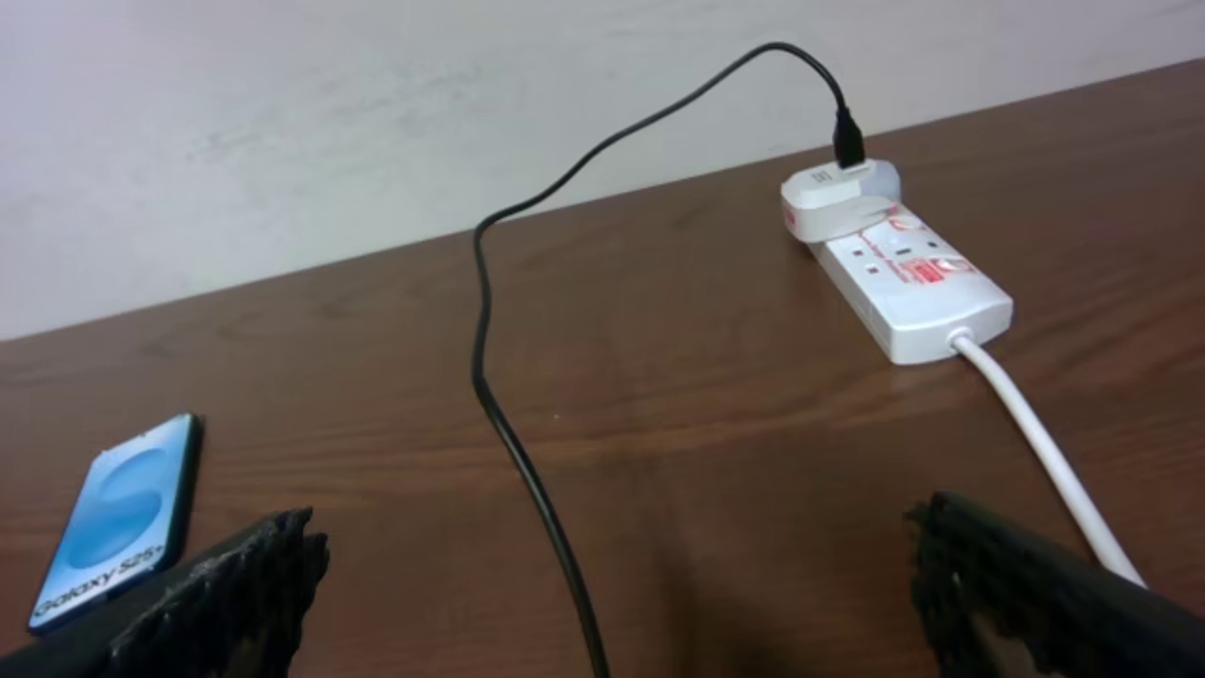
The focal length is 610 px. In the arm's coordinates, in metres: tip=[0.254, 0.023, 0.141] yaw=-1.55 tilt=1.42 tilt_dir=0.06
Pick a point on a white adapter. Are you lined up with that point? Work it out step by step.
White adapter: pixel (923, 298)
Going straight down, the gripper lands: below the picture
Gap right in the picture ≈ 0.142 m
Gap up in the picture ≈ 0.215 m
Picture right, in the arm's axes = (cos(yaw), sin(yaw)) = (cos(-1.55), sin(-1.55)) = (0.021, -1.000)
Picture up, in the arm's axes = (-sin(yaw), cos(yaw)) = (1.000, 0.021)
Move = gap right * picture right + gap up * picture up = 0.142 * (0.021, -1.000) + 0.215 * (1.000, 0.021) = (0.218, -0.137) m
New position = tip + move = (0.254, 0.023) + (0.218, -0.137) = (0.472, -0.114) m
Distance to move = sqrt(0.218^2 + (-0.137)^2) = 0.257 m
Lined up (within 0.02 m)? 0.257 >= 0.02, so no
